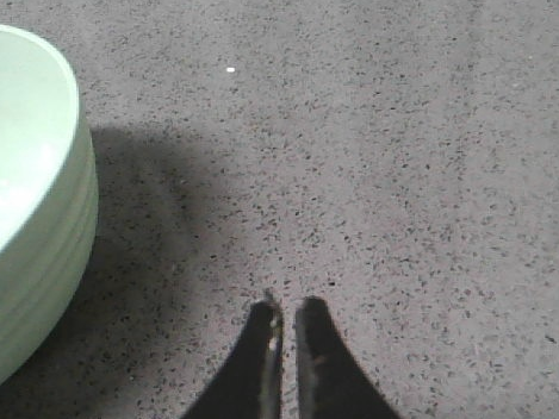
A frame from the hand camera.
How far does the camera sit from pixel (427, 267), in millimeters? 257 millimeters
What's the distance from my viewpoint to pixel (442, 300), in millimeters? 245 millimeters
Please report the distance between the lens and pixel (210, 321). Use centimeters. 25.5 centimeters
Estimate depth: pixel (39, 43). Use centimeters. 24.5 centimeters
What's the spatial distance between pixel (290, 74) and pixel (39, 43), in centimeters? 16.2 centimeters
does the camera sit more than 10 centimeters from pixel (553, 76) Yes
